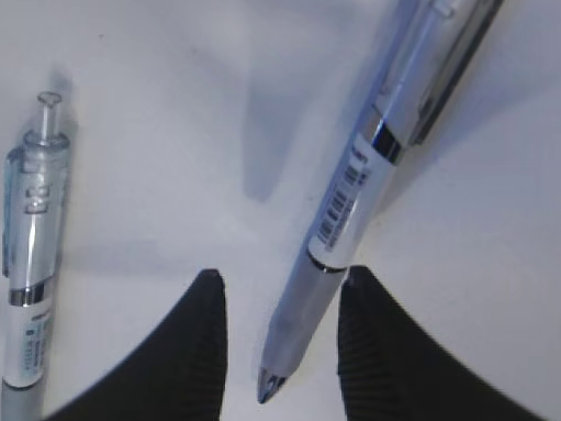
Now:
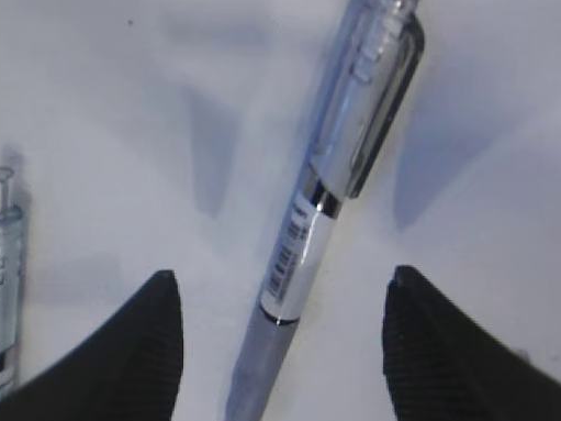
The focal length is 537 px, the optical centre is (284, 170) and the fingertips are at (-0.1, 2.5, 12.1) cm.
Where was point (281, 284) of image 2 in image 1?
[333, 230]
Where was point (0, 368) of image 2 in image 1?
[38, 298]
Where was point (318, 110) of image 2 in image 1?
[387, 47]
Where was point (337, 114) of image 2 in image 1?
[410, 51]
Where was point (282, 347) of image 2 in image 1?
[328, 294]
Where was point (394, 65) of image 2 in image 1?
out of view
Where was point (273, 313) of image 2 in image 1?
[321, 261]
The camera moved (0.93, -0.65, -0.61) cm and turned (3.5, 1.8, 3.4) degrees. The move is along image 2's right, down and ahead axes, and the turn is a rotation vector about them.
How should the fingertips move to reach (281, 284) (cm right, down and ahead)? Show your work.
Same point in image 1: (333, 230)
Lens distortion: small
Without the rotation = (333, 230) rotated by (-3.5, -1.8, -3.4) degrees = (321, 261)
Disparity in x = 321 - 281 = 40 px
Pixels from centre = 321 - 284 = 37 px
Depth = (focal length * move right - pixels from centre * move ahead) / disparity = (537 * 0.93 - 37 * (-0.61)) / 40 = (499.41 - (-22.57)) / 40 = 521.98 / 40 = 13.0 cm
Right of the camera = (x - centre x) * depth / focal length = (281 - 284) * 13.0 / 537 = -0.1 cm
Down from the camera = (y - centre y) * depth / focal length = (284 - 170) * 13.0 / 537 = 2.8 cm
Offset = (right, down, depth) - fingertips = (-0.1, 2.8, 13.0) - (-0.1, 2.5, 12.1) = (0.0, 0.3, 0.9) cm
Is that point where the fingertips would close? maybe
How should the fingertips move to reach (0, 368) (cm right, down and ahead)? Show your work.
Same point in image 1: (38, 298)
Lens distortion: small
Without the rotation = (38, 298) rotated by (-3.5, -1.8, -3.4) degrees = (22, 351)
Disparity in x = 22 - 0 = 22 px
Pixels from centre = 22 - 284 = -262 px
Depth = (focal length * move right - pixels from centre * move ahead) / disparity = (537 * 0.93 - (-262) * (-0.61)) / 22 = (499.41 - 159.82) / 22 = 339.59 / 22 = 15.4 cm
Right of the camera ~ -8.0 cm
Down from the camera ~ 5.6 cm
Offset = (right, down, depth) - fingertips = (-8.0, 5.6, 15.4) - (-0.1, 2.5, 12.1) = (-7.9, 3.1, 3.3) cm
Is that point where the fingertips would close? no
